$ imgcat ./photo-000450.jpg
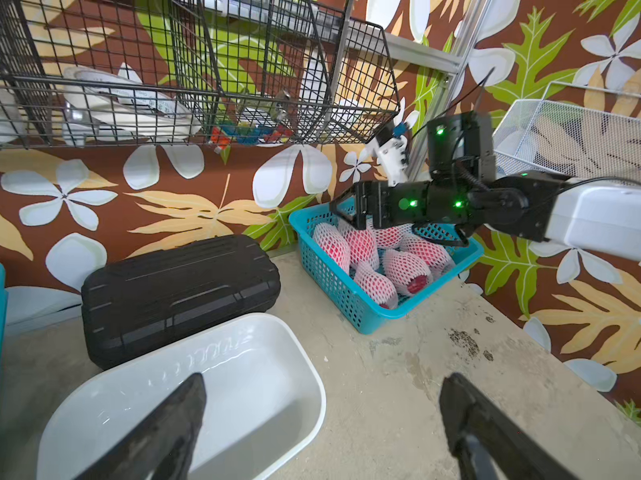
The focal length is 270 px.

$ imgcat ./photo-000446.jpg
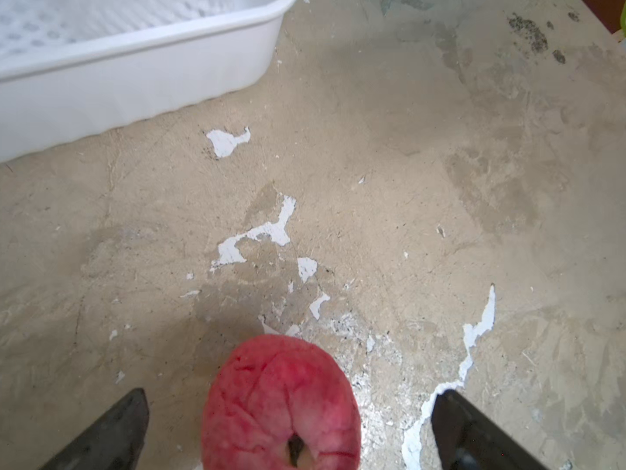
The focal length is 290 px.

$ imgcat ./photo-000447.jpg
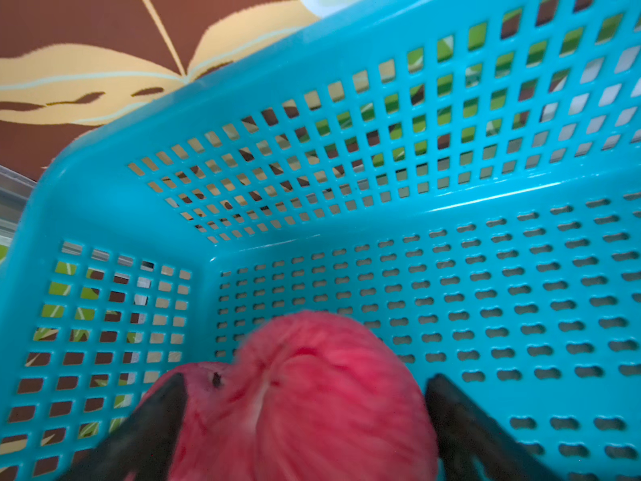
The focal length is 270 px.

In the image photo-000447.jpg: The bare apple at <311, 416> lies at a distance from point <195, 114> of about 12.1cm.
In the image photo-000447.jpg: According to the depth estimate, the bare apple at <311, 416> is 7.2cm from the camera.
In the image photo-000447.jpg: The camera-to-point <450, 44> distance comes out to 10.2cm.
